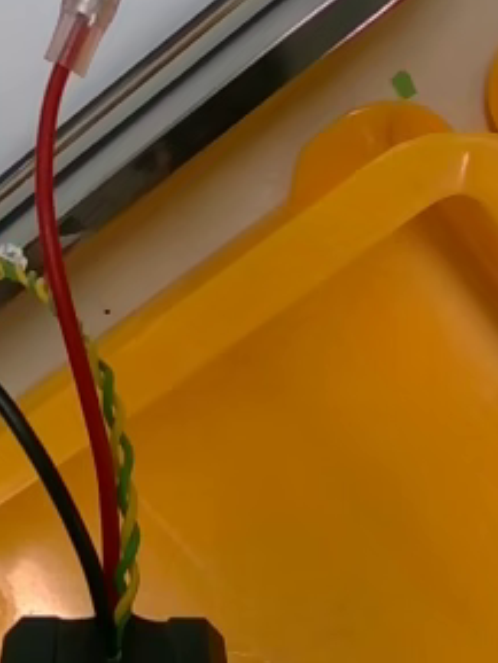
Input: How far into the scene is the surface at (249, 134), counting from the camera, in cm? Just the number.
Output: 26.0
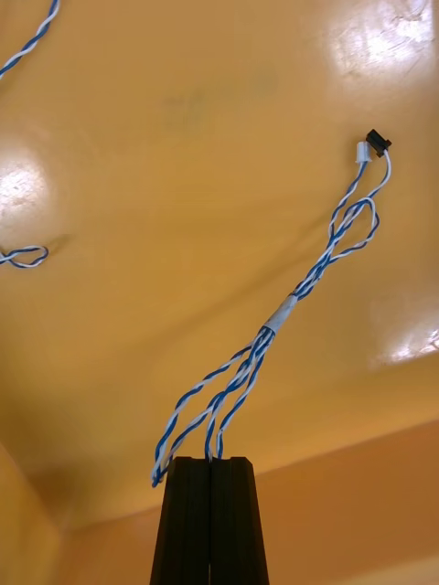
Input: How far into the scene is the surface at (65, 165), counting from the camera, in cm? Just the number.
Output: 15.5
